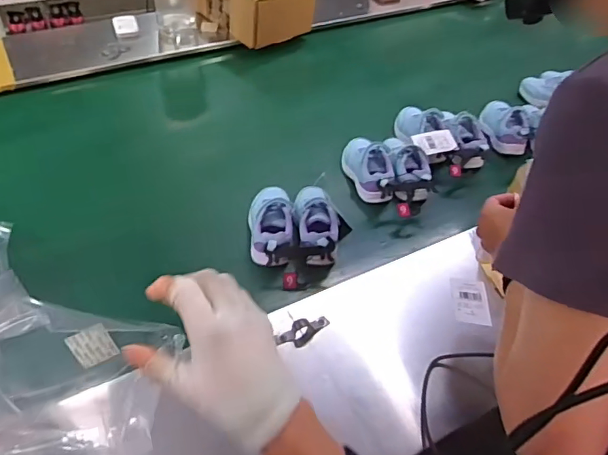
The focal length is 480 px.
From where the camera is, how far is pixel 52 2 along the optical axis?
2.102 m

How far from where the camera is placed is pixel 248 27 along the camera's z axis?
1.155 meters

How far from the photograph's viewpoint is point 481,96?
1072mm

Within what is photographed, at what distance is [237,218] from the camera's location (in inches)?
34.18

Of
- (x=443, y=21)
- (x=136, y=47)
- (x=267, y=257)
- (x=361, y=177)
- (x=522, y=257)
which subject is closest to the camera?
(x=522, y=257)

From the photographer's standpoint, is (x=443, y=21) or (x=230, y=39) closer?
(x=230, y=39)

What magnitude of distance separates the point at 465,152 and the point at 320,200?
32.6cm

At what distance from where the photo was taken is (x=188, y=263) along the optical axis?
789 millimetres

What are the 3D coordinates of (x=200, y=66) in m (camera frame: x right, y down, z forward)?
(-0.252, -0.389, 1.154)

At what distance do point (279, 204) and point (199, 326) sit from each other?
1.367 feet

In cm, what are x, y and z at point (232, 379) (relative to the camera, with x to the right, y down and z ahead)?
(-5.4, 11.3, 35.7)

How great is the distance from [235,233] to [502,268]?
1.764 ft

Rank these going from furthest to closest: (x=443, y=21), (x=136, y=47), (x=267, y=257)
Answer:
(x=443, y=21)
(x=136, y=47)
(x=267, y=257)

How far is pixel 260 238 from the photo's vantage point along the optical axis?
721mm

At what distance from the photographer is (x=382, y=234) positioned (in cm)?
83.4

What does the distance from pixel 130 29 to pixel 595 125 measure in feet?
3.824

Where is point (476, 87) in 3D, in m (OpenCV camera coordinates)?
(0.368, -0.302, 1.075)

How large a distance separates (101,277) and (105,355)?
1.187 feet

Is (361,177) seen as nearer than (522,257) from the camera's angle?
No

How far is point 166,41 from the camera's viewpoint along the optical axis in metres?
1.179

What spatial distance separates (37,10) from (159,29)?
1.342 metres

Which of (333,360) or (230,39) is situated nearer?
(333,360)

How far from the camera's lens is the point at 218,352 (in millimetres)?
356
